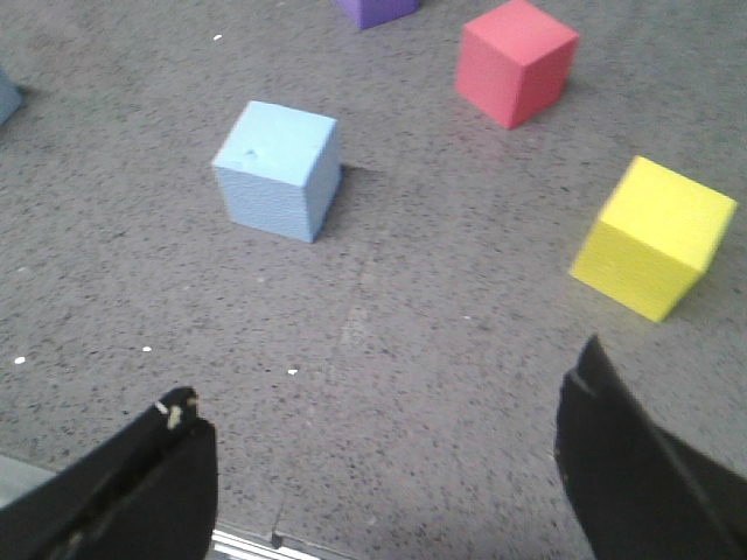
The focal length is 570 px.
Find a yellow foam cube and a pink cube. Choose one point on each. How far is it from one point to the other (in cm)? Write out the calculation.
Yellow foam cube: pixel (657, 232), depth ≈ 32.5 cm
Pink cube: pixel (517, 49), depth ≈ 41.3 cm
Offset in the image plane ≈ 14.7 cm
Depth offset = 41.3 - 32.5 = 8.8 cm
Straight-line distance = √(offset in the image plane² + depth offset²) = √(14.7² + 8.8²) = 17.1 cm
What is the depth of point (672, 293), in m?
0.335
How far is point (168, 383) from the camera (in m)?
0.336
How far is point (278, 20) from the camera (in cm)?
52.7
